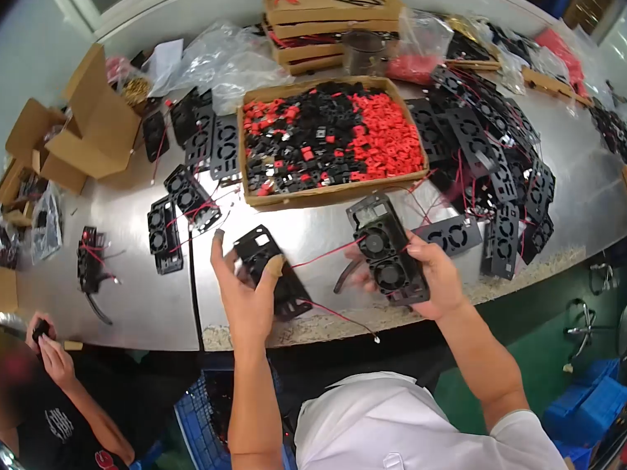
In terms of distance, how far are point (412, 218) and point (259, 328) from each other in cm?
28.7

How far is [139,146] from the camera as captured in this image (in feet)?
1.496

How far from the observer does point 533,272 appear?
360 mm

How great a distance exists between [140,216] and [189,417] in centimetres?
84.6

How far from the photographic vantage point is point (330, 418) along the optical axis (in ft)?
1.153

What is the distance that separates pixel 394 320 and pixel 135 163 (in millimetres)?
605

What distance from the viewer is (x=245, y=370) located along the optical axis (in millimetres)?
284

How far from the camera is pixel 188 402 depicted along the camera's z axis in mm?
765

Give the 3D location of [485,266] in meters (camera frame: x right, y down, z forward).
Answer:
(0.308, 0.054, 0.379)

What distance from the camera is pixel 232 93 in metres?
0.405

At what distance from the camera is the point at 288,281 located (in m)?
0.346

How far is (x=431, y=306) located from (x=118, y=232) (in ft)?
1.893

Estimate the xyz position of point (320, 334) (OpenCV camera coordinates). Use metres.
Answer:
(0.010, 0.150, 0.361)

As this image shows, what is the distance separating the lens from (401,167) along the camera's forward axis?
0.392m

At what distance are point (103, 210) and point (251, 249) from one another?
41.2 cm

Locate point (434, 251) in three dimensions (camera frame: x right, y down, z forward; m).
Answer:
(0.132, 0.018, 0.256)

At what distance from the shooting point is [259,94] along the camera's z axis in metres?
0.450

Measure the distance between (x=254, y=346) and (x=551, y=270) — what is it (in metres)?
0.585
